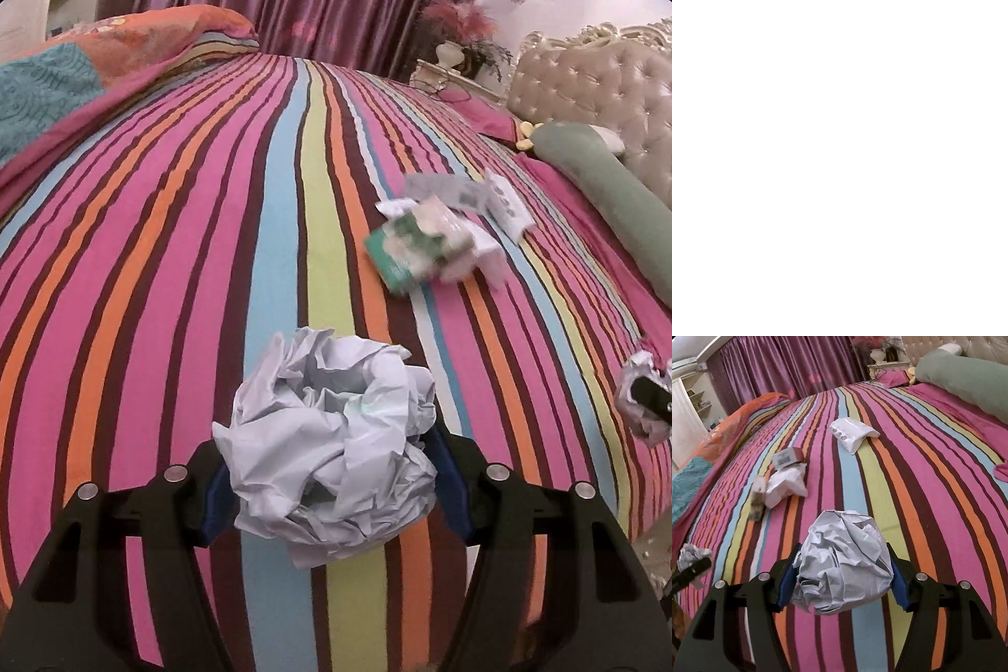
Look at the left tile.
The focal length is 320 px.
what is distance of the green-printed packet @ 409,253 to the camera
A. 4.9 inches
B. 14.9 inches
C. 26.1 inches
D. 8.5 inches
D. 8.5 inches
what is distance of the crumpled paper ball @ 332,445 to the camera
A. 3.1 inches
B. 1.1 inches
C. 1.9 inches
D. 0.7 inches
A. 3.1 inches
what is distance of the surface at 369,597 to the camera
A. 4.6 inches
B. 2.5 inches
A. 4.6 inches
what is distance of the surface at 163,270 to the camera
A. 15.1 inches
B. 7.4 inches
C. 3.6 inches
B. 7.4 inches
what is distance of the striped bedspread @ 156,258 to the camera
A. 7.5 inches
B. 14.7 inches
A. 7.5 inches
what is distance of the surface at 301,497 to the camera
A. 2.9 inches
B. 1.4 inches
A. 2.9 inches
